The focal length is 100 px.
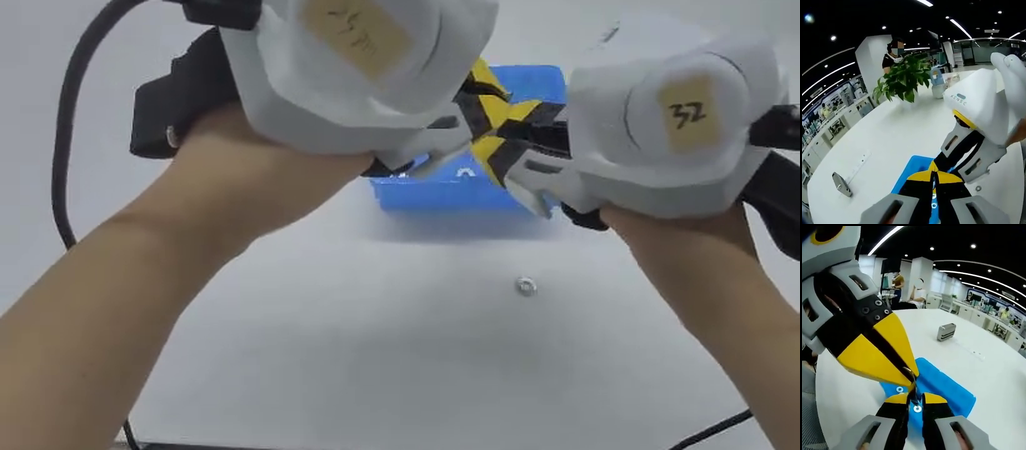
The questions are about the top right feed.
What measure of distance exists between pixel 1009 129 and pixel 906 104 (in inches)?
27.81

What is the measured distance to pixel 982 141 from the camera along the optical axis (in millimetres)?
103

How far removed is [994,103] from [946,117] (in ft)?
1.401

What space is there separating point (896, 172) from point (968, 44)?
18.535 feet

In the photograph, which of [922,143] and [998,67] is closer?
[998,67]

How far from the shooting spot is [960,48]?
4.028 m

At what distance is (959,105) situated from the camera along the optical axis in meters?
0.073

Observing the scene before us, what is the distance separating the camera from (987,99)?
0.061 metres

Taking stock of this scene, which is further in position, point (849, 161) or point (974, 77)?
point (849, 161)

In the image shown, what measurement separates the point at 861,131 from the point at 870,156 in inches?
13.44

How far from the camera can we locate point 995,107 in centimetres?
5.8

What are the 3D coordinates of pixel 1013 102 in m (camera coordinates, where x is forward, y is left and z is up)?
(0.049, -0.071, 0.009)

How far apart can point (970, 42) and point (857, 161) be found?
5.773 m

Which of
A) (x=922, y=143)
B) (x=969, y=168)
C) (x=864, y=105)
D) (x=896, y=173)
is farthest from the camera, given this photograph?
(x=864, y=105)

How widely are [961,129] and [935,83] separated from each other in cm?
55.9

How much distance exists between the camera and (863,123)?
81.2cm

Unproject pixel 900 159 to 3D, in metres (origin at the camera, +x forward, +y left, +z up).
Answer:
(0.358, 0.058, -0.174)

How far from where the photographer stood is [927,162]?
0.262 metres

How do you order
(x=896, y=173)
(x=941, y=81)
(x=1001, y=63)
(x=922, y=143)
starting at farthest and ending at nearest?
(x=941, y=81)
(x=922, y=143)
(x=896, y=173)
(x=1001, y=63)

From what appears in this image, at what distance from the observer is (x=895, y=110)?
776mm

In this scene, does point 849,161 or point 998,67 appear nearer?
point 998,67

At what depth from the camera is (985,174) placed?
86 millimetres

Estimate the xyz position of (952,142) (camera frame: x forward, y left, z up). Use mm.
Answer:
(139, -56, -45)
